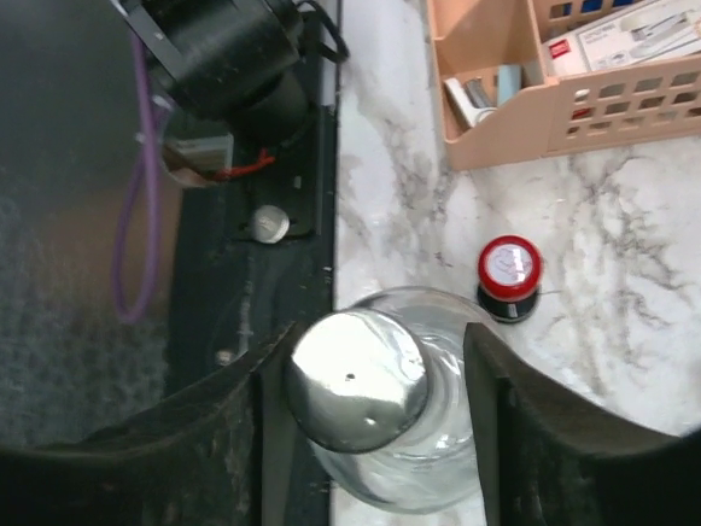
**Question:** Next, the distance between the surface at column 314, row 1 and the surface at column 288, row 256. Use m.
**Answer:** 0.207 meters

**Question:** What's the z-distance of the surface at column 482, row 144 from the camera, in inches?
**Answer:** 13.3 inches

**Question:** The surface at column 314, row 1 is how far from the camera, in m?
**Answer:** 0.422 meters

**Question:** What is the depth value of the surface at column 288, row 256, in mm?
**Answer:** 391 millimeters

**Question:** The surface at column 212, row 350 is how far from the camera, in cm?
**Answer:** 38.3 centimeters

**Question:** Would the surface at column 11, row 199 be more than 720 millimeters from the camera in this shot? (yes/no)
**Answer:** No

